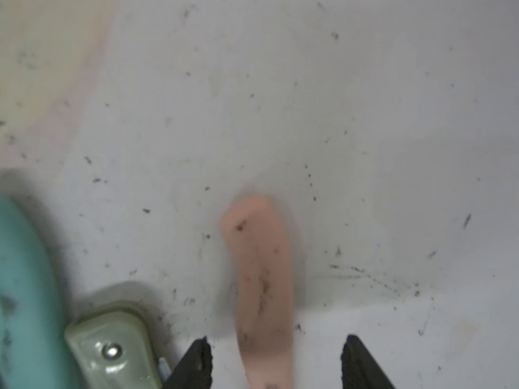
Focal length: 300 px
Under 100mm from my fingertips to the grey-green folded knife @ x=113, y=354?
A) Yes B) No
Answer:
A) Yes
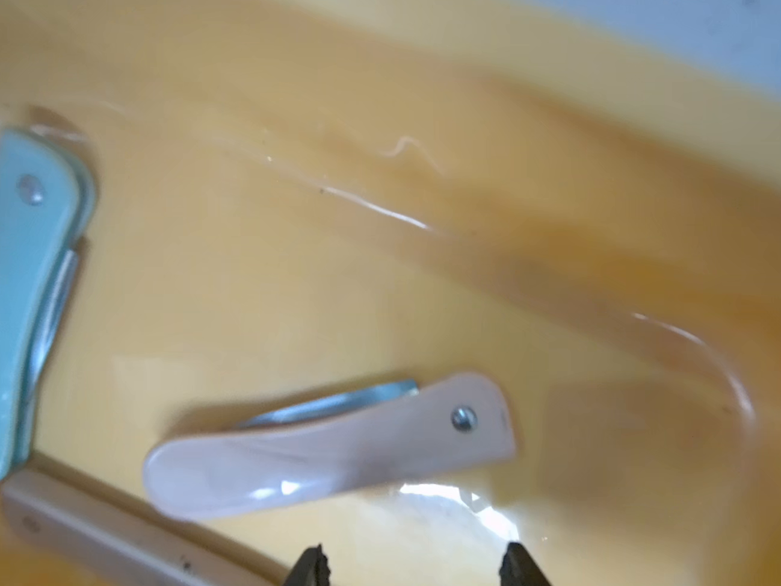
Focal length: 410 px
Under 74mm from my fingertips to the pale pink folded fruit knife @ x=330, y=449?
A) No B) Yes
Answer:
B) Yes
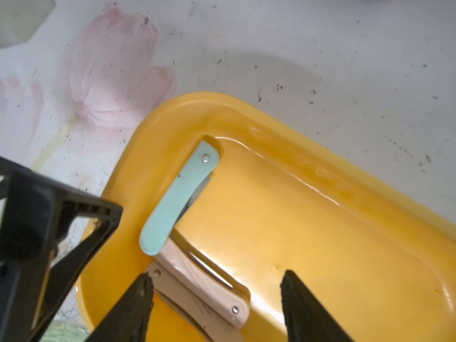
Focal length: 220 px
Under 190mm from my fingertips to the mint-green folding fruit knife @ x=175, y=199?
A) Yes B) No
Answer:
A) Yes
